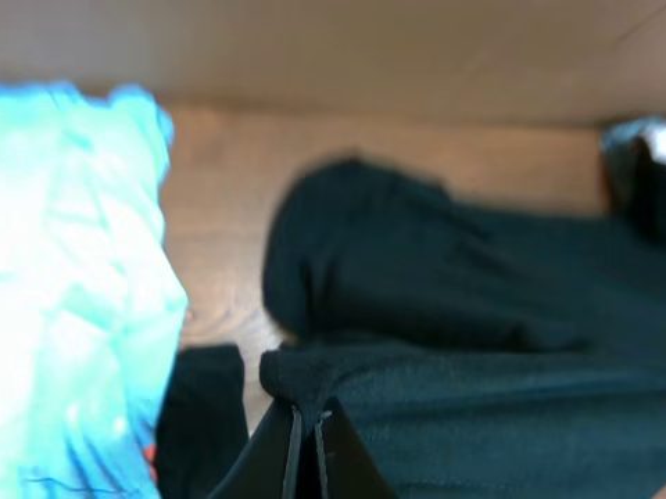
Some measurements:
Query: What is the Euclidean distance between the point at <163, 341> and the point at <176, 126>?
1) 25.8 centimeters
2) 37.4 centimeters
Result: 1
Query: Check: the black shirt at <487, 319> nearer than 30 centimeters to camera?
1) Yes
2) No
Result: 2
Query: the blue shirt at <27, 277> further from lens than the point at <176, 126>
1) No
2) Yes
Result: 1
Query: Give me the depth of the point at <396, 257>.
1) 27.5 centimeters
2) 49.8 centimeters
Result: 2
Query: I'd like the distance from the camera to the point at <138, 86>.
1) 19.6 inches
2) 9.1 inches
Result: 1
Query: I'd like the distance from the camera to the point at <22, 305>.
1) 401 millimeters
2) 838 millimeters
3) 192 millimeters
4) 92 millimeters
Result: 1
